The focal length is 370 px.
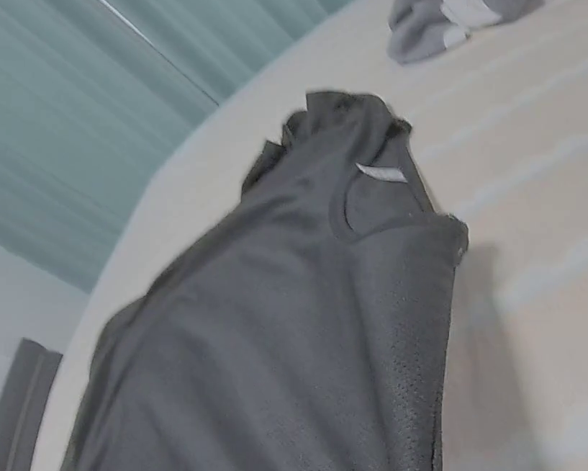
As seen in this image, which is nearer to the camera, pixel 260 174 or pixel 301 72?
pixel 260 174

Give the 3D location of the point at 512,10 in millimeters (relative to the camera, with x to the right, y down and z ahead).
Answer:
(198, -246, 328)

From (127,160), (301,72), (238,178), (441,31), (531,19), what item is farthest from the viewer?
(127,160)

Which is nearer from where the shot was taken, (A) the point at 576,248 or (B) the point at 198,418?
(A) the point at 576,248

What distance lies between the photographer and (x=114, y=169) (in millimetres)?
1965

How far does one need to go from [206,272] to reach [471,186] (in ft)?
0.879

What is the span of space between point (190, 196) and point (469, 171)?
2.071ft

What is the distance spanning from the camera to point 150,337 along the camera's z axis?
1.350ft

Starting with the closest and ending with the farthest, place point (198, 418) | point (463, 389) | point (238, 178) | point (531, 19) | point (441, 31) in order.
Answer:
1. point (463, 389)
2. point (198, 418)
3. point (531, 19)
4. point (441, 31)
5. point (238, 178)

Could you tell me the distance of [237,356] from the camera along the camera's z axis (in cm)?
26.3

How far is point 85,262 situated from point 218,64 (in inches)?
59.51

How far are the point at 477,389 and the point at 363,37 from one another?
0.688m

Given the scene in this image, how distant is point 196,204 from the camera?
2.277 feet

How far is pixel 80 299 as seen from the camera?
254.4 cm

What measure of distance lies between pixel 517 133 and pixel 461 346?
157mm

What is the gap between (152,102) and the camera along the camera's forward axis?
68.51 inches

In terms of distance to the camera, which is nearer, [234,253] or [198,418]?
[198,418]

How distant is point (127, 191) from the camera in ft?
6.734

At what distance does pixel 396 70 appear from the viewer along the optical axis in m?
0.442

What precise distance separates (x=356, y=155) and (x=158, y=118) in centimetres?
169.0

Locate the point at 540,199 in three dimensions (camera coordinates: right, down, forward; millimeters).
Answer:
(130, -27, 177)

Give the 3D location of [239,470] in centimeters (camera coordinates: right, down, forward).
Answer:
(-4.0, 13.5, 19.8)

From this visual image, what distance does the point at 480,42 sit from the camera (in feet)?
1.150
